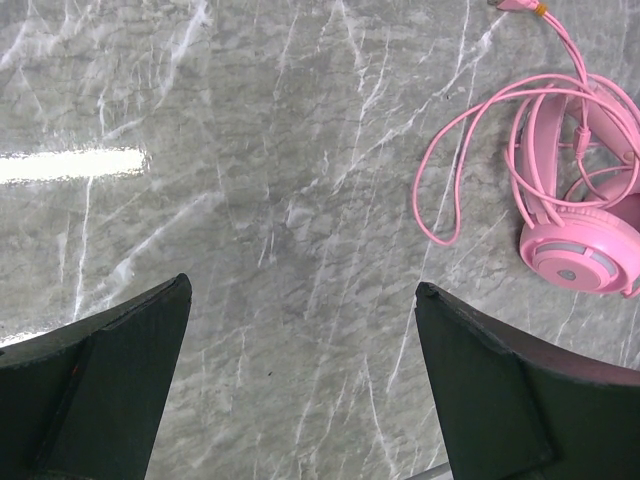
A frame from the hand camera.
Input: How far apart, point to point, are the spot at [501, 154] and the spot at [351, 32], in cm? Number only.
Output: 19.5
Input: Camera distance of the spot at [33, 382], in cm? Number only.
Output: 6.9
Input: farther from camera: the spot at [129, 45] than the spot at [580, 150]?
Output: No.
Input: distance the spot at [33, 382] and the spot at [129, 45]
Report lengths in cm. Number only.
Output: 26.8
